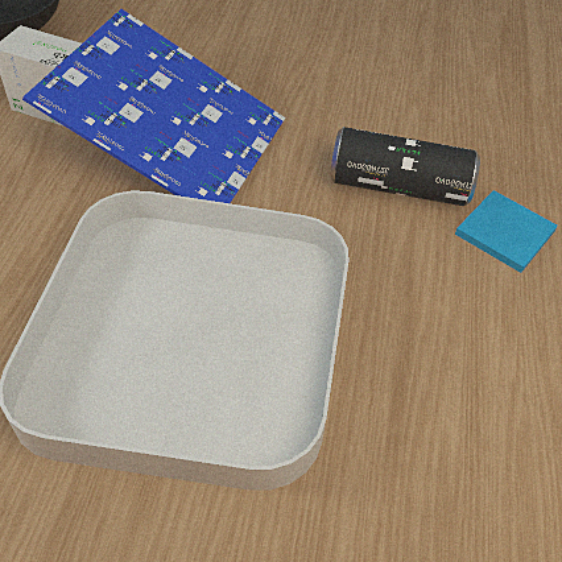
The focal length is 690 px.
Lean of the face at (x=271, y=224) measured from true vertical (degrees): 0
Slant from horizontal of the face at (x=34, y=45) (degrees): 0
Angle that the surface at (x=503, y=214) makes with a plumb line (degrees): 90
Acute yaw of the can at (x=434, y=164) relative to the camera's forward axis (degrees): 81
